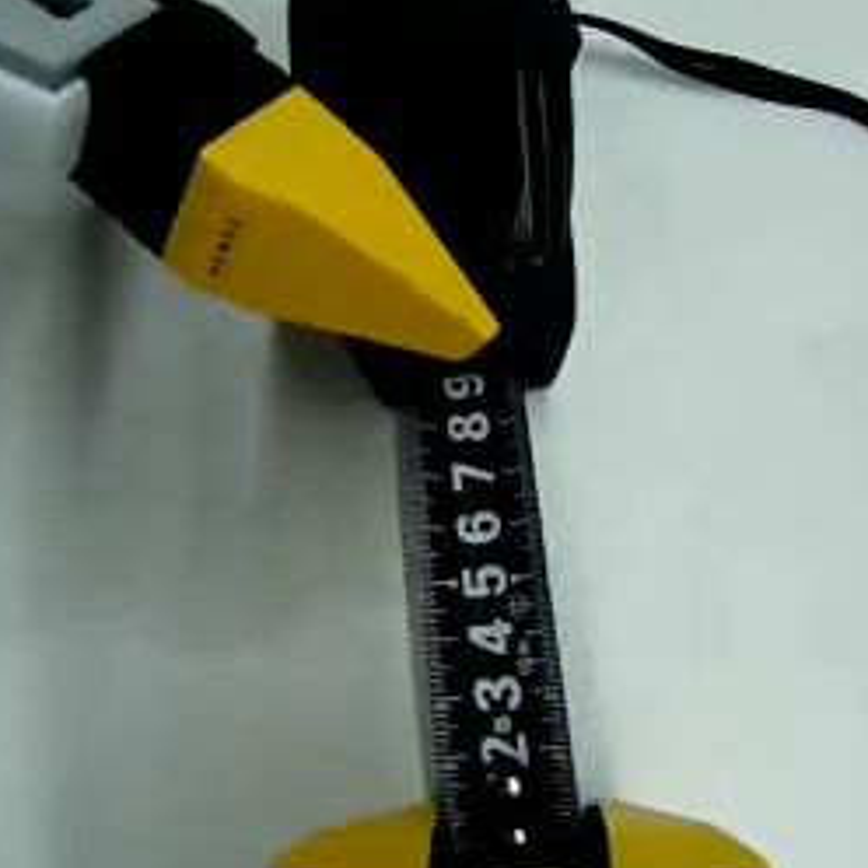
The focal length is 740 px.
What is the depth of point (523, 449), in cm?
13.8
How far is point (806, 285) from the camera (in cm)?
16.6
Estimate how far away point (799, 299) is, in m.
0.164
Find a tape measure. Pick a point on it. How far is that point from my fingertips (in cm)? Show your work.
Where the fingertips would meet: pixel (548, 798), depth: about 12.5 cm
Tape measure: pixel (488, 652), depth: about 12.0 cm
Ahead = object depth - fingertip depth = 12.0 - 12.5 = -0.5 cm
Right of the fingertips: about -1.0 cm
Down from the fingertips: about -3.0 cm
Distance = sqrt(ahead^2 + right^2 + down^2) = sqrt((-0.5)^2 + (-1.0)^2 + (-3.0)^2) = 3.2 cm
